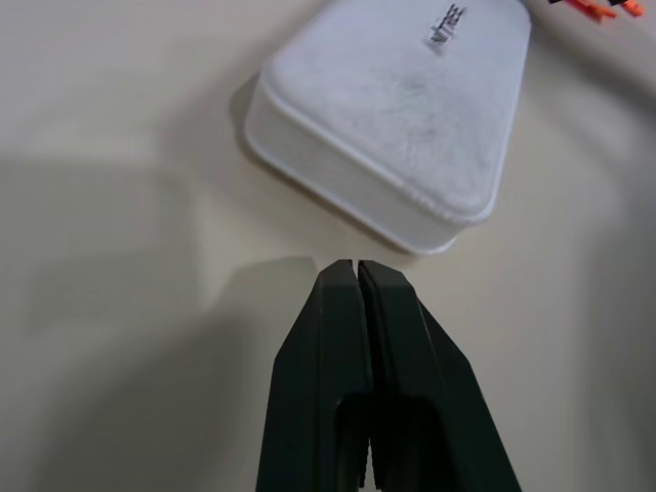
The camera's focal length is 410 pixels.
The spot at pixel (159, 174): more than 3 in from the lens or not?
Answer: yes
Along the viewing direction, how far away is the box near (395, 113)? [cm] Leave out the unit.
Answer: 11.3
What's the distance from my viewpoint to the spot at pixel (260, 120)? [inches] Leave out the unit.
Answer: 4.5
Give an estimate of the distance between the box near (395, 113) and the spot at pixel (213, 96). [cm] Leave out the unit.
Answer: 5.9
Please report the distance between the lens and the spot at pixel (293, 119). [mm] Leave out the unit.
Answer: 106
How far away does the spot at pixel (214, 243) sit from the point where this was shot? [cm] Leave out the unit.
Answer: 10.9
